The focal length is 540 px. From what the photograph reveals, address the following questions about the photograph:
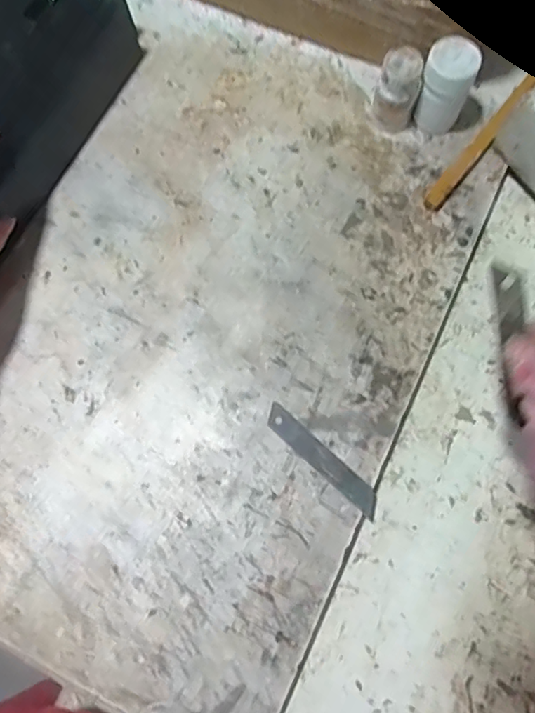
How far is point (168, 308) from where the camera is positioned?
16.89 inches

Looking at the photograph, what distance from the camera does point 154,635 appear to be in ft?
1.208

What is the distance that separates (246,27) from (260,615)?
0.494 meters

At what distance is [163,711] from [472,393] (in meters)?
0.311

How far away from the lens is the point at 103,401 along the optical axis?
413 millimetres

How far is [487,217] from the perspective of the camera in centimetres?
45.1

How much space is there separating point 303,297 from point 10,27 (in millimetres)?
328

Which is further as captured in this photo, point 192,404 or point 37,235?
point 37,235

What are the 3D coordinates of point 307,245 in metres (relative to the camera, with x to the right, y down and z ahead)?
(0.032, -0.089, 0.438)

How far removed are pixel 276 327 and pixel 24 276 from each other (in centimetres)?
21.3

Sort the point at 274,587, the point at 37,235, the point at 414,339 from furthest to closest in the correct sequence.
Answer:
the point at 37,235 → the point at 414,339 → the point at 274,587

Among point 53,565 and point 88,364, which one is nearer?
point 53,565

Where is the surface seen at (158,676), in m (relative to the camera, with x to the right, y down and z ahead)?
(-0.072, 0.212, 0.361)

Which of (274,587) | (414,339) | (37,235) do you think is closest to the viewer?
(274,587)

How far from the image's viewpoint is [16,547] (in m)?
0.389

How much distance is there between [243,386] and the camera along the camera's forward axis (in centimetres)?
41.1

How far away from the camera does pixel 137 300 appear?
1.421 ft

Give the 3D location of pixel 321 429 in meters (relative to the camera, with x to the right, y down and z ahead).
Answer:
(0.039, 0.054, 0.399)

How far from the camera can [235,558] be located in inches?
14.90

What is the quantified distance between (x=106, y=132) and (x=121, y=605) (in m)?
0.383

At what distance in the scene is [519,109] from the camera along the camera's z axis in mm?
405

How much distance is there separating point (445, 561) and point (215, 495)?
0.171 meters

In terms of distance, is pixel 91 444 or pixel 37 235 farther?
pixel 37 235
